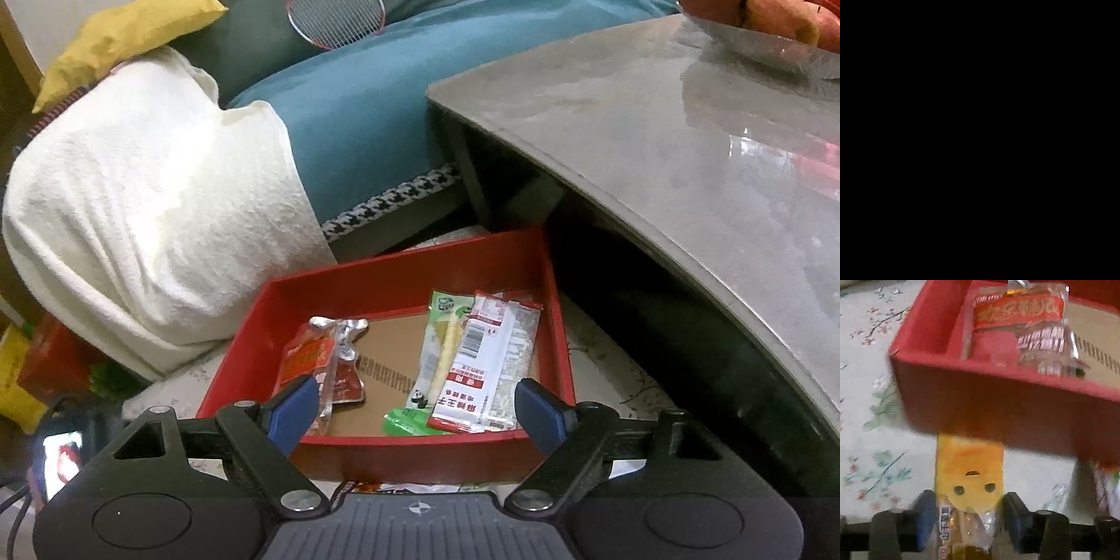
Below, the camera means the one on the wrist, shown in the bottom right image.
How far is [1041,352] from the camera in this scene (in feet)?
0.568

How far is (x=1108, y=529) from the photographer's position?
0.278 feet

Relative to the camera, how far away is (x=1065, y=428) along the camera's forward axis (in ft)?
0.477

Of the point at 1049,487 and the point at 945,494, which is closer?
the point at 945,494

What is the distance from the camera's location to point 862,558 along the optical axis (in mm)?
138

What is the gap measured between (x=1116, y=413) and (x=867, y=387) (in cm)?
16.4

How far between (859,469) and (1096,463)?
15.2 cm

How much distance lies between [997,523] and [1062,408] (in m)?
0.066

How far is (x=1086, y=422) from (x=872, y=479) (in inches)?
5.08

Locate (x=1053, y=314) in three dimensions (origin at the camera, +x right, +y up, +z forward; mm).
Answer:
(54, 76, 188)

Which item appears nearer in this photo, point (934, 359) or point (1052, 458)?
point (934, 359)

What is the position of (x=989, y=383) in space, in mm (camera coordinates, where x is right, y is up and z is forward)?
(4, 16, 125)

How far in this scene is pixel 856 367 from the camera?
0.200 metres

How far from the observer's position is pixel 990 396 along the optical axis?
13.3 centimetres

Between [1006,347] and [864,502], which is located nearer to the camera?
[864,502]

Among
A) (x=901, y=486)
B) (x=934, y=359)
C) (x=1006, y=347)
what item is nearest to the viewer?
(x=934, y=359)

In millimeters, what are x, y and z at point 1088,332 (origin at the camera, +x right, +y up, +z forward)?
(98, 79, 231)

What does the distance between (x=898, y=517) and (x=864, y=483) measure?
0.077m

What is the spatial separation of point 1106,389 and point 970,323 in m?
0.140

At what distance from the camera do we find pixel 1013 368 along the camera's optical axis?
11.8 cm

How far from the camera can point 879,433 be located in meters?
0.176

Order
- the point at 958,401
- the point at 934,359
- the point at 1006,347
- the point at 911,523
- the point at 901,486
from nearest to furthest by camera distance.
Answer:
the point at 911,523 < the point at 934,359 < the point at 958,401 < the point at 901,486 < the point at 1006,347

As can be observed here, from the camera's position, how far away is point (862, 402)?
18.6 centimetres
